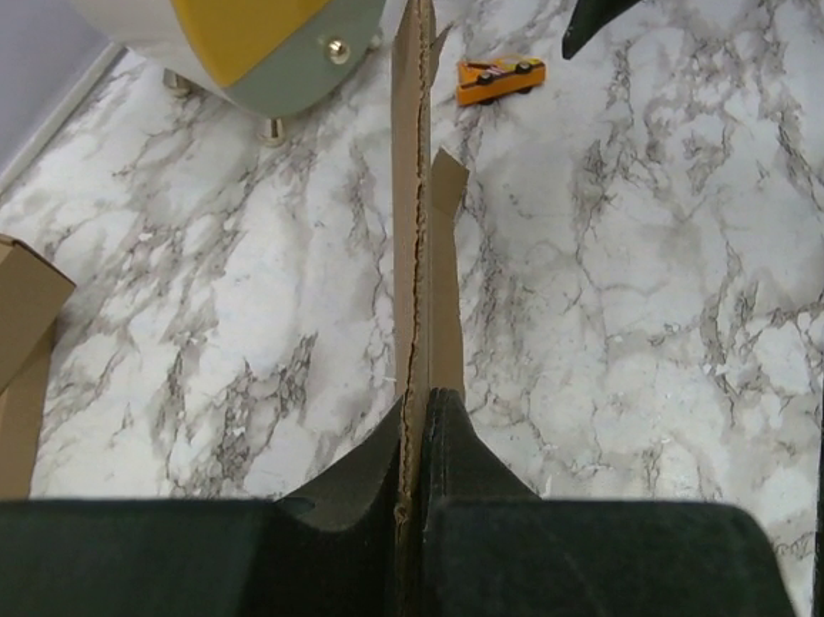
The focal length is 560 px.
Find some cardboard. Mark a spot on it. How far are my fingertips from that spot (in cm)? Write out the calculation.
Where the fingertips would meet: at (428, 403), depth: about 14.9 cm
Cardboard: at (30, 289), depth: about 38.3 cm
Forward = object depth - fingertip depth = 38.3 - 14.9 = 23.4 cm
Right of the fingertips: about -28.8 cm
Down from the fingertips: about -4.9 cm
Distance = sqrt(forward^2 + right^2 + down^2) = sqrt(23.4^2 + (-28.8)^2 + (-4.9)^2) = 37.4 cm
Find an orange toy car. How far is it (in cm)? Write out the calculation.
Pixel: (483, 83)
Edges: (458, 84), (544, 73)
Span in pixels = sqrt((544 - 458)^2 + (84 - 73)^2) = 87 px
Actual span: about 8.4 cm
Depth = focal length * actual span / span in pixels = 560 * 8.4 / 87 = 54.1 cm
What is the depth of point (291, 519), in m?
0.038
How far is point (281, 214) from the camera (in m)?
0.485
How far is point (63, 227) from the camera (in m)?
0.487
